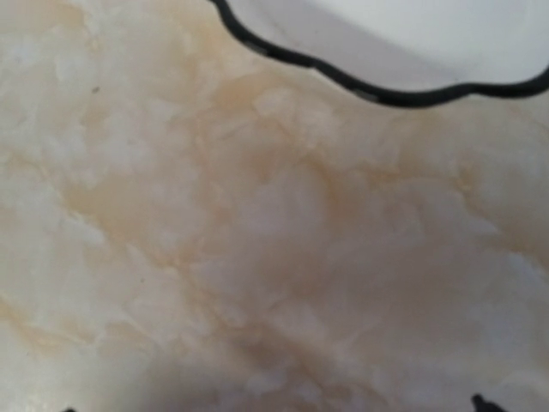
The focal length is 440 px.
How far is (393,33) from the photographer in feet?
0.442

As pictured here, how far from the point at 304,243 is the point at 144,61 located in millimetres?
85

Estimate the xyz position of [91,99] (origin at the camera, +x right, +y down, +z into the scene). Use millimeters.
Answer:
(-64, -38, 148)

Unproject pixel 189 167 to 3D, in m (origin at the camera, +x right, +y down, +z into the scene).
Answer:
(-0.027, -0.013, 0.143)

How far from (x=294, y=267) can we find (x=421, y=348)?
49 millimetres

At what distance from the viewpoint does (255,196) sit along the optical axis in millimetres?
141

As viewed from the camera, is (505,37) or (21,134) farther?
(21,134)

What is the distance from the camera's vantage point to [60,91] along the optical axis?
14.9 centimetres

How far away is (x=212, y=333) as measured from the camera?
0.137m

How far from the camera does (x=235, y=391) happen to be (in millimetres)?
135

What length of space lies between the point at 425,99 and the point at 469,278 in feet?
0.222

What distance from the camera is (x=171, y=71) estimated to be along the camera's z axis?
147 millimetres

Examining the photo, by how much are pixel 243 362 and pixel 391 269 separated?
0.183 feet

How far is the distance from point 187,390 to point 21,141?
4.23 inches

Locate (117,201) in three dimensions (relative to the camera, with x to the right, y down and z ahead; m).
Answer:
(-0.051, -0.002, 0.143)

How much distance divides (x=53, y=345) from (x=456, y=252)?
5.52 inches

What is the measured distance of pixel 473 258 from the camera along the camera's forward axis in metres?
0.134

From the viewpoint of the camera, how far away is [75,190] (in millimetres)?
145

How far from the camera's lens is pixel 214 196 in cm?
14.1
